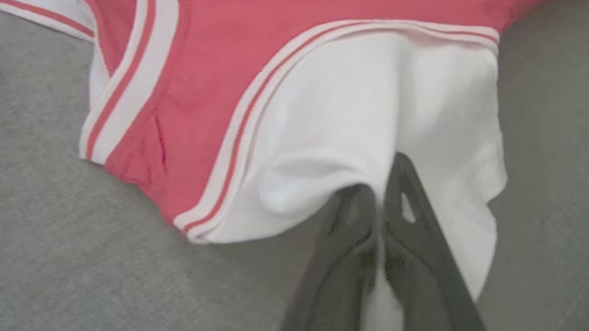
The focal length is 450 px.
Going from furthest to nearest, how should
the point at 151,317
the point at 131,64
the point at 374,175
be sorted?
the point at 131,64 → the point at 151,317 → the point at 374,175

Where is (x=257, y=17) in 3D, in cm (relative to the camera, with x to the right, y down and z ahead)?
(-1.8, -7.3, 22.1)

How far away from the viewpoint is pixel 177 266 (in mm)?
185

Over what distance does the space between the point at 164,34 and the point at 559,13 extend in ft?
0.809

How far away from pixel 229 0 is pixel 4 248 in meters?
0.144

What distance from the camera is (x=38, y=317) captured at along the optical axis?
17.6 cm

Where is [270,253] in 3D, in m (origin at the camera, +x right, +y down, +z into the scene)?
(-0.009, 0.036, 0.189)

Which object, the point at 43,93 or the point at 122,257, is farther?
the point at 43,93

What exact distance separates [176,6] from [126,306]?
13.8 cm

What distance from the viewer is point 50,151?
8.06 inches

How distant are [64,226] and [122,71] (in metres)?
0.069

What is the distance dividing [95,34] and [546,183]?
23.6cm

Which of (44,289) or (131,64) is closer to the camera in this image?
(44,289)

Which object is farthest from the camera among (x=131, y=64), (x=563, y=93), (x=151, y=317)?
(x=563, y=93)

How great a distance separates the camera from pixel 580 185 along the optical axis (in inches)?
8.58

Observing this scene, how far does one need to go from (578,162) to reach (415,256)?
0.201 m

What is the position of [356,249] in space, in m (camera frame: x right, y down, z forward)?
(0.011, 0.014, 0.077)

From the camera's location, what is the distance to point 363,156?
9.7 centimetres

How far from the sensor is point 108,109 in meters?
0.202

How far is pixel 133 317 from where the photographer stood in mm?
177

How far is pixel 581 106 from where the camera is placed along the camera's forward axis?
0.237 m

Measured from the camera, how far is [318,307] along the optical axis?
6.8cm

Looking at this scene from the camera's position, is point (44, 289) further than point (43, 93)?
No
